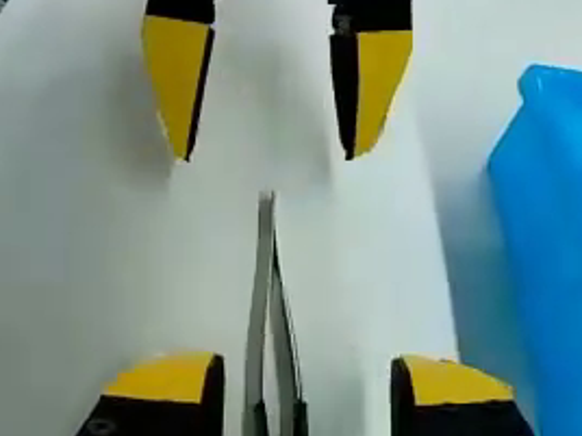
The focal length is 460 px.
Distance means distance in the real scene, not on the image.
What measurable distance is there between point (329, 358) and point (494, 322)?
64 mm

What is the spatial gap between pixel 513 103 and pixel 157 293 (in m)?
0.194

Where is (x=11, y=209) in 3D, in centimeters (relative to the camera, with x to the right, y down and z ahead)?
(-11.0, 0.0, 15.8)

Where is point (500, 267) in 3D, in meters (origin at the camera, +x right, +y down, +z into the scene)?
(0.082, 0.022, 0.168)

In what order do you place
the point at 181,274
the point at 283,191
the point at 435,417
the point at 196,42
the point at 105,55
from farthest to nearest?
the point at 105,55 > the point at 283,191 > the point at 181,274 > the point at 196,42 > the point at 435,417

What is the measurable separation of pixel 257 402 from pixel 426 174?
114mm

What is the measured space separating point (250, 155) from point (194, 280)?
5.7 cm

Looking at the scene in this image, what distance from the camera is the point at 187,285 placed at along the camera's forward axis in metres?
0.154

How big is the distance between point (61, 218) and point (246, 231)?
0.071 m

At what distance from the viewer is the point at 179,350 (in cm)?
14.2

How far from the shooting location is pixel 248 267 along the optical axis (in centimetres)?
15.9

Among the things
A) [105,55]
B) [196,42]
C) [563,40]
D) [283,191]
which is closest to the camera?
[196,42]

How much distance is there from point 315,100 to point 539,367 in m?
0.146

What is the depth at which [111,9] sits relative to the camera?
0.219 metres

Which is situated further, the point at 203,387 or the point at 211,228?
the point at 211,228

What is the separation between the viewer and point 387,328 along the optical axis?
153mm

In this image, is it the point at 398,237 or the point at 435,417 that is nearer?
the point at 435,417

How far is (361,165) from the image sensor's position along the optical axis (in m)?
0.185

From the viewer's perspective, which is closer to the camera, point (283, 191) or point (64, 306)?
point (64, 306)

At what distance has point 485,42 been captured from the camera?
0.237 meters

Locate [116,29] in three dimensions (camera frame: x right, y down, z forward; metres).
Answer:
(-0.093, -0.095, 0.212)

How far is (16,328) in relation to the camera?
137 mm

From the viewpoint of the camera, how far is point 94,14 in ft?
0.708
